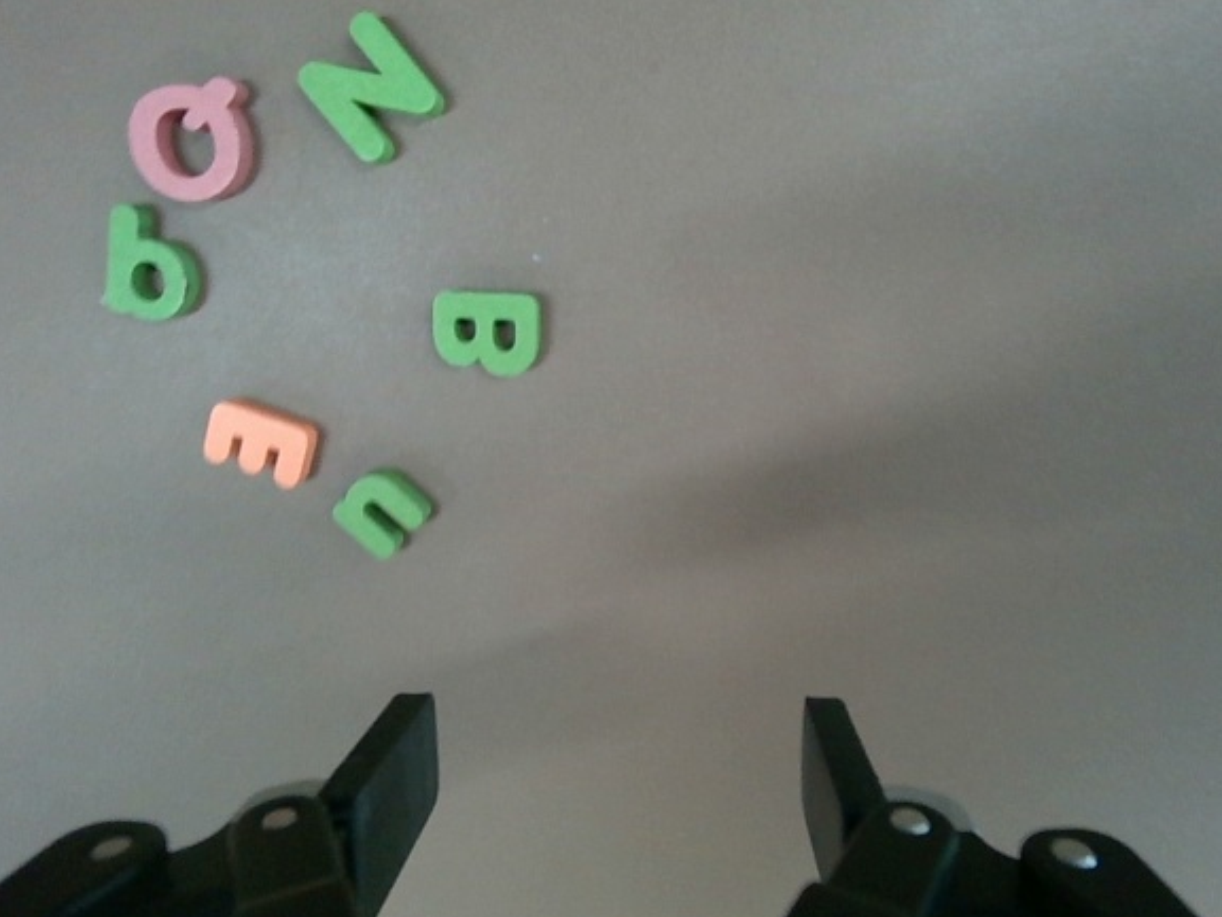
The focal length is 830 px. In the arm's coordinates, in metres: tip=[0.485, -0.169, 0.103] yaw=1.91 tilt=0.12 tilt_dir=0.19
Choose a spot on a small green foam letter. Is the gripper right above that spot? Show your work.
Small green foam letter: pixel (344, 94)
Where the gripper would land: (643, 564)
Offset right in the image ≈ -0.081 m
Offset up in the image ≈ 0.146 m
Image right, in the arm's axes = (cos(yaw), sin(yaw)) = (cos(1.91), sin(1.91)) = (-0.333, 0.943)
Image up, in the arm's axes = (-sin(yaw), cos(yaw)) = (-0.943, -0.333)
Move = offset right × image right + offset up × image up = -0.081 × (-0.333, 0.943) + 0.146 × (-0.943, -0.333) = (-0.111, -0.125) m
New position = tip + move = (0.485, -0.169) + (-0.111, -0.125) = (0.374, -0.294) m
Length of the move = √((-0.111)² + (-0.125)²) = 0.167 m
Lined up (within 0.02 m)? 0.167 ≥ 0.02, so no
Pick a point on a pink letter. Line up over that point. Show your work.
Pink letter: pixel (211, 105)
Where the gripper would land: (643, 564)
Offset right in the image ≈ -0.121 m
Offset up in the image ≈ 0.144 m
Image right, in the arm's axes = (cos(yaw), sin(yaw)) = (cos(1.91), sin(1.91)) = (-0.333, 0.943)
Image up, in the arm's axes = (-sin(yaw), cos(yaw)) = (-0.943, -0.333)
Move = offset right × image right + offset up × image up = -0.121 × (-0.333, 0.943) + 0.144 × (-0.943, -0.333) = (-0.095, -0.162) m
New position = tip + move = (0.485, -0.169) + (-0.095, -0.162) = (0.390, -0.331) m
Length of the move = √((-0.095)² + (-0.162)²) = 0.188 m
Lined up to begin with (within 0.02 m)? 0.188 ≥ 0.02, so no
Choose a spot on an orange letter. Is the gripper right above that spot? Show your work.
Orange letter: pixel (249, 429)
Where the gripper would land: (643, 564)
Offset right in the image ≈ -0.123 m
Offset up in the image ≈ 0.049 m
Image right, in the arm's axes = (cos(yaw), sin(yaw)) = (cos(1.91), sin(1.91)) = (-0.333, 0.943)
Image up, in the arm's axes = (-sin(yaw), cos(yaw)) = (-0.943, -0.333)
Move = offset right × image right + offset up × image up = -0.123 × (-0.333, 0.943) + 0.049 × (-0.943, -0.333) = (-0.005, -0.132) m
New position = tip + move = (0.485, -0.169) + (-0.005, -0.132) = (0.480, -0.301) m
Length of the move = √((-0.005)² + (-0.132)²) = 0.132 m
Lined up (within 0.02 m)? 0.132 ≥ 0.02, so no
